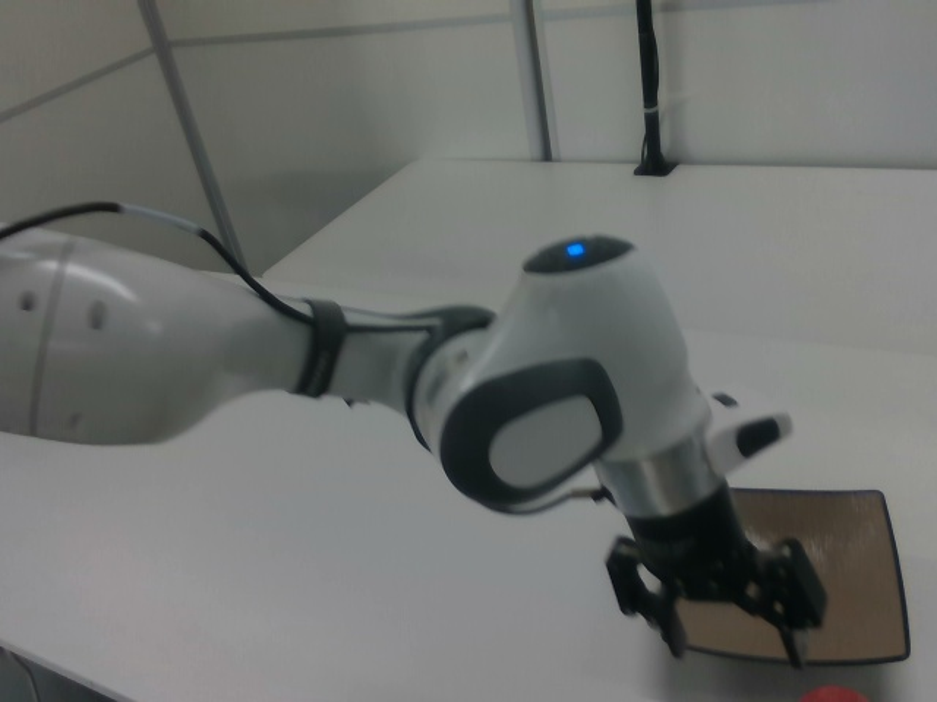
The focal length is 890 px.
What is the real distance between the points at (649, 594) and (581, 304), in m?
0.29
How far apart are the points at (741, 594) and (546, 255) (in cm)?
27.7
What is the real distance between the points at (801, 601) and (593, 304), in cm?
26.2
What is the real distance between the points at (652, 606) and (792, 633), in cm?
10.1
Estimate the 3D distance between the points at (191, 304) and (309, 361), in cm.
13.1
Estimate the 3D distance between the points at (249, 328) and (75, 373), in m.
0.12
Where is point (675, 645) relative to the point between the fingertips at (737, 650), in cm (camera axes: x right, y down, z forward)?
-4.3, 0.2, 1.6
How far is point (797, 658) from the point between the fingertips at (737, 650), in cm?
5.1
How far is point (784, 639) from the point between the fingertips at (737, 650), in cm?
5.4
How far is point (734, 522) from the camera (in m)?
0.60
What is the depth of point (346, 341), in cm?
59.6
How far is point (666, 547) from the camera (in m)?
0.60
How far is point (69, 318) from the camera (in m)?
0.43
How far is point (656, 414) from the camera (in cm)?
55.0
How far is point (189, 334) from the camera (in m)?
0.46
